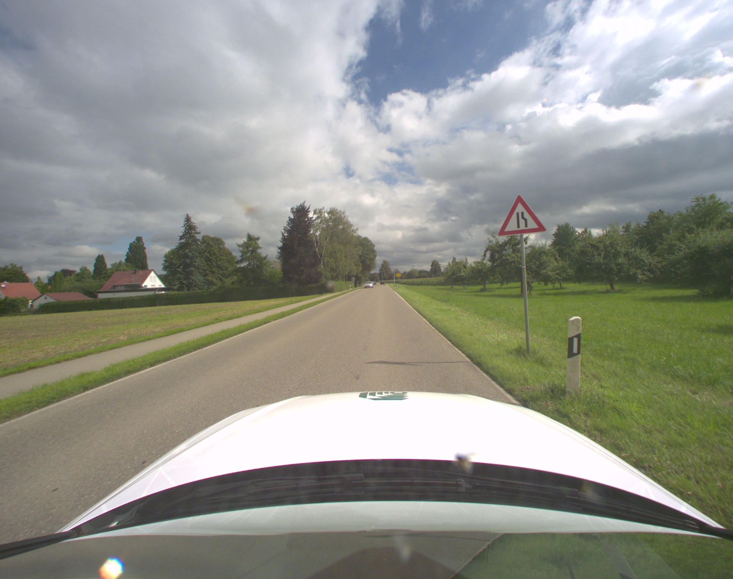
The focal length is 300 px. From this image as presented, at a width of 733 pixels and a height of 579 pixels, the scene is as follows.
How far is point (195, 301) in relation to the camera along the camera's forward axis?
6889 centimetres

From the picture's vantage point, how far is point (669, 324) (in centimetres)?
940

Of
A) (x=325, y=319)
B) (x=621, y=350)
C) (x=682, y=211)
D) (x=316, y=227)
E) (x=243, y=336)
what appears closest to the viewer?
(x=621, y=350)

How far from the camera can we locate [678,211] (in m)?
41.4

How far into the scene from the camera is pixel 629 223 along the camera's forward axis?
55995 mm

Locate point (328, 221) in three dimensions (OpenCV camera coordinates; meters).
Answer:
(-9.16, -16.26, 71.66)

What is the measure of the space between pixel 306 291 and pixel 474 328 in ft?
189

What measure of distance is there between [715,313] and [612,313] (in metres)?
3.99

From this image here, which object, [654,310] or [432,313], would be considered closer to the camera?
[432,313]

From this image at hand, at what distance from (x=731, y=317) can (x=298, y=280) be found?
204 feet

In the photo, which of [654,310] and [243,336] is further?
[654,310]

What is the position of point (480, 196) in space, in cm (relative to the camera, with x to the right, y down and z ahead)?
(218, -175, 551)

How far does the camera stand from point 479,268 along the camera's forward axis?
122ft

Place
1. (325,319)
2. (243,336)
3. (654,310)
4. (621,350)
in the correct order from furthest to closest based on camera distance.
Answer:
(654,310) → (325,319) → (243,336) → (621,350)

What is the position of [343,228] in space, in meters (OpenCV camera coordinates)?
(-5.88, -15.27, 75.08)

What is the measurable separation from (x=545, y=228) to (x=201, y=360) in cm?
727

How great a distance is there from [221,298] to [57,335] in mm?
46725

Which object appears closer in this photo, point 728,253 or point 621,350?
point 621,350

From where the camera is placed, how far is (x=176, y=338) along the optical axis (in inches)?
504

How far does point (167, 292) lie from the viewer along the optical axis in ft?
256

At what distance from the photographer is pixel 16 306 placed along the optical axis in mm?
78424

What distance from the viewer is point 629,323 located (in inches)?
362

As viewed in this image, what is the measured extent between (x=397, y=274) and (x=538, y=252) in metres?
33.9
